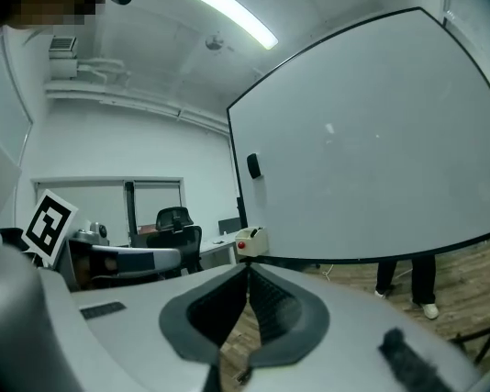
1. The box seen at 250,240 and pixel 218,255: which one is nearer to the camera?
The box seen at 250,240.
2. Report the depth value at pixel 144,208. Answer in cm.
Around 183.0cm.
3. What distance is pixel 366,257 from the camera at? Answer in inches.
Around 13.3in.
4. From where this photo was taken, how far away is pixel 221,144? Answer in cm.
Around 283.1cm.
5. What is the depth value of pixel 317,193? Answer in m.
Around 0.457m.
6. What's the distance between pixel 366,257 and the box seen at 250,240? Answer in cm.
Around 42.8cm.
